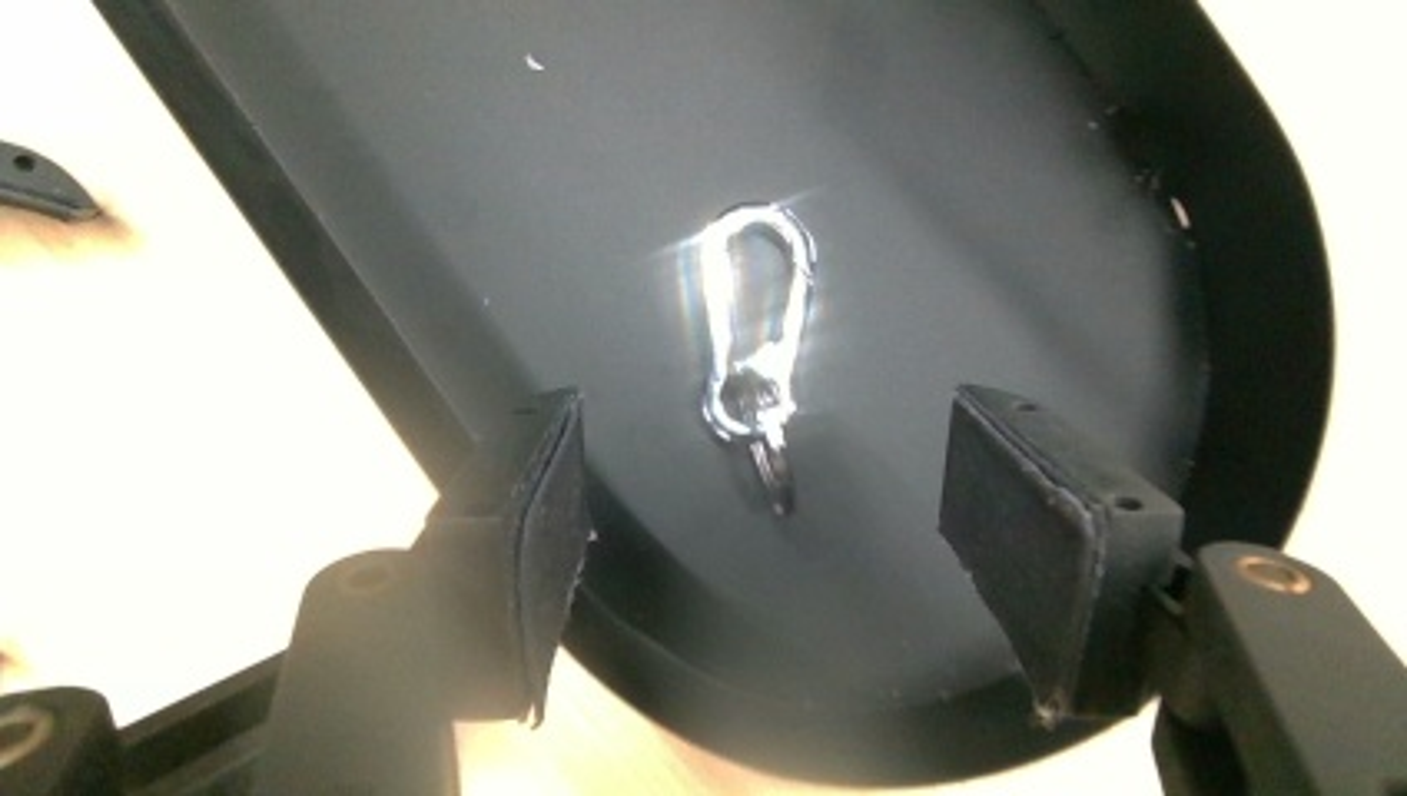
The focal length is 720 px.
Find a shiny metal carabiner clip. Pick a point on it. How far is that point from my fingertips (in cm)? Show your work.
Where the fingertips would meet: pixel (759, 439), depth ≈ 11.2 cm
Shiny metal carabiner clip: pixel (758, 339), depth ≈ 15.1 cm
Forward = object depth − fingertip depth = 15.1 − 11.2 = 3.9 cm
Right of the fingertips ≈ 0.3 cm
Down from the fingertips ≈ -1.8 cm
Total distance = √(forward² + right² + down²) = √(3.9² + 0.3² + (-1.8)²) = 4.3 cm
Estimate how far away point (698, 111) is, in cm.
15.1
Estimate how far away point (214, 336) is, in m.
0.150
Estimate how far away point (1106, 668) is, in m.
0.073
